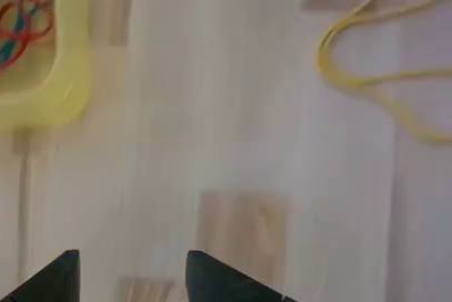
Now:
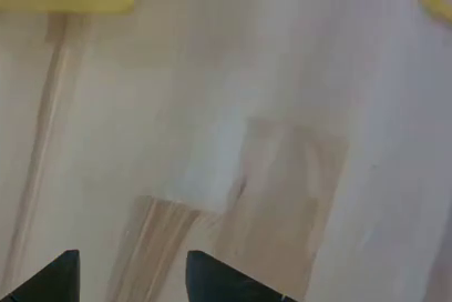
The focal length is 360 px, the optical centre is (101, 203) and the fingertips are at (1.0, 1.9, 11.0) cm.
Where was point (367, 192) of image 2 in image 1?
[313, 244]
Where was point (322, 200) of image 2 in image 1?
[277, 257]
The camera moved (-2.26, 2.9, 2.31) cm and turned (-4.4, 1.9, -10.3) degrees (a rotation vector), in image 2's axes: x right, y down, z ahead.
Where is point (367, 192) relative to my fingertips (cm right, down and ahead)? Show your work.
In image 1: (313, 244)
Lens distortion: small
With the camera's turn undone = (313, 244) rotated by (4.4, -1.9, 10.3) degrees = (287, 251)
Disparity in x = 287 - 367 = -80 px
Pixels from centre = 287 - 101 = 186 px
Depth = (focal length * move right - pixels from centre * move ahead) / disparity = (360 * (-2.26) - 186 * 2.31) / (-80) = (-813.6 - 429.66) / (-80) = -1243.26 / (-80) = 15.5 cm
Right of the camera = (x - centre x) * depth / focal length = (367 - 101) * 15.5 / 360 = 11.5 cm
Down from the camera = (y - centre y) * depth / focal length = (192 - 203) * 15.5 / 360 = -0.5 cm
Offset = (right, down, depth) - fingertips = (11.5, -0.5, 15.5) - (1.0, 1.9, 11.0) = (10.5, -2.4, 4.5) cm
Would the fingertips close on that exact spot? no
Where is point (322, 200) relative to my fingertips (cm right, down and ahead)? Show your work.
In image 1: (277, 257)
Lens distortion: small
With the camera's turn undone = (277, 257) rotated by (4.4, -1.9, 10.3) degrees = (251, 257)
Disparity in x = 251 - 322 = -71 px
Pixels from centre = 251 - 101 = 150 px
Depth = (focal length * move right - pixels from centre * move ahead) / disparity = (360 * (-2.26) - 150 * 2.31) / (-71) = (-813.6 - 346.5) / (-71) = -1160.1 / (-71) = 16.3 cm
Right of the camera = (x - centre x) * depth / focal length = (322 - 101) * 16.3 / 360 = 10.0 cm
Down from the camera = (y - centre y) * depth / focal length = (200 - 203) * 16.3 / 360 = -0.1 cm
Offset = (right, down, depth) - fingertips = (10.0, -0.1, 16.3) - (1.0, 1.9, 11.0) = (9.0, -2.0, 5.3) cm
Would the fingertips close on that exact spot? no
